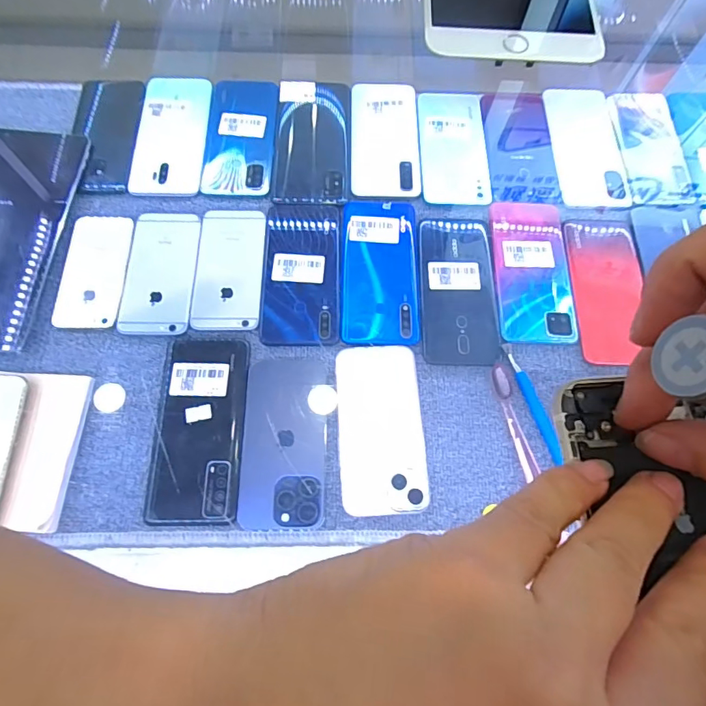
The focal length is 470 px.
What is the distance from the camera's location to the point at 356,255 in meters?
0.475

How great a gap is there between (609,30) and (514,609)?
181.4cm

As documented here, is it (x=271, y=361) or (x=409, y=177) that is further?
(x=409, y=177)

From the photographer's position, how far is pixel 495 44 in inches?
7.66

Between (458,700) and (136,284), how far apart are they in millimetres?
466

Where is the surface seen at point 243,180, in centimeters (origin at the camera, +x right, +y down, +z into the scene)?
(-11.8, -18.6, 50.5)

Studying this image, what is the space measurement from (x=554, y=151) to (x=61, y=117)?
56.4 cm

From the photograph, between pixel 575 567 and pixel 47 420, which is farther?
pixel 47 420

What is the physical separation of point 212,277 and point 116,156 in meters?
0.190

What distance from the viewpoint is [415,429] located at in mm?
413

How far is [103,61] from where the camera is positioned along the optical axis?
86.1cm

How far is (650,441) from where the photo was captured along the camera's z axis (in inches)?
5.11

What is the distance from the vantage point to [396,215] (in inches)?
19.40

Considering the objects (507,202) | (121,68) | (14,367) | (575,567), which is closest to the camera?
(575,567)

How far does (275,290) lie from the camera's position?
45.9cm

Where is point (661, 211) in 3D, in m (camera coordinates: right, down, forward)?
(0.330, -0.152, 0.502)

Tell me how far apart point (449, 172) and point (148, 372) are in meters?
0.374

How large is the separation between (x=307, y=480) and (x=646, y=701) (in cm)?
33.1

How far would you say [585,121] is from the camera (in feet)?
1.779

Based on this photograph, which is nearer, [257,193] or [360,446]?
[360,446]

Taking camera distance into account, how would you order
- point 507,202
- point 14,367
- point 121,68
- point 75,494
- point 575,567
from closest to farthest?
point 575,567
point 75,494
point 14,367
point 507,202
point 121,68

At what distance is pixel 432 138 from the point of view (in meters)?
0.527

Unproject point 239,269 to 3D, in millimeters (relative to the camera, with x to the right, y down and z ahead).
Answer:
(-112, -82, 463)
